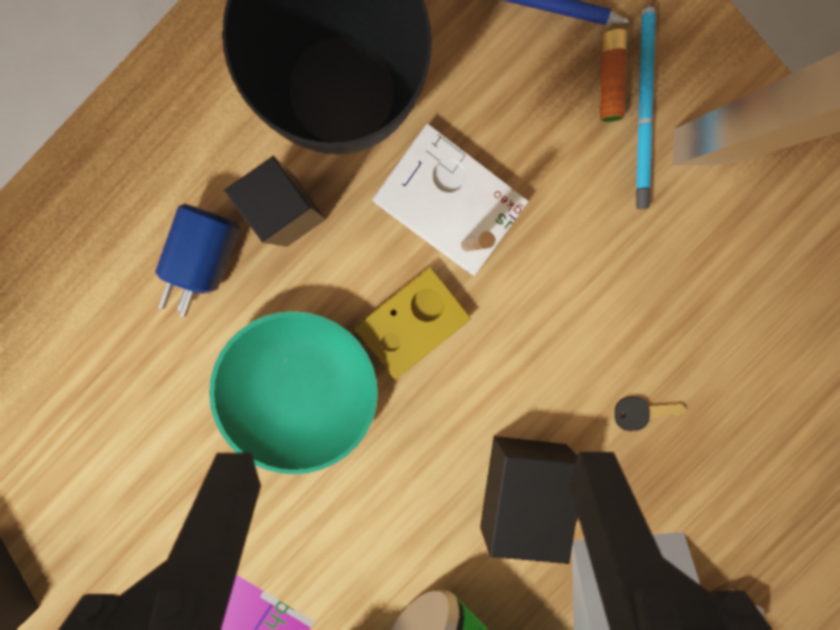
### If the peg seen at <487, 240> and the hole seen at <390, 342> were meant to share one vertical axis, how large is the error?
76 mm.

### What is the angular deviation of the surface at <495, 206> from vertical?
90°.

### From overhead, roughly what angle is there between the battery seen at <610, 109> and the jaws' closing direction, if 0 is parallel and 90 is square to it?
90°.

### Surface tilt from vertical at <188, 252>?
90°.

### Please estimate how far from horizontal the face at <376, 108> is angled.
0°.

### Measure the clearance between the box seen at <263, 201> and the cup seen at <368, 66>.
10 mm.

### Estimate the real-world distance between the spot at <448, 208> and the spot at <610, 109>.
114 mm.

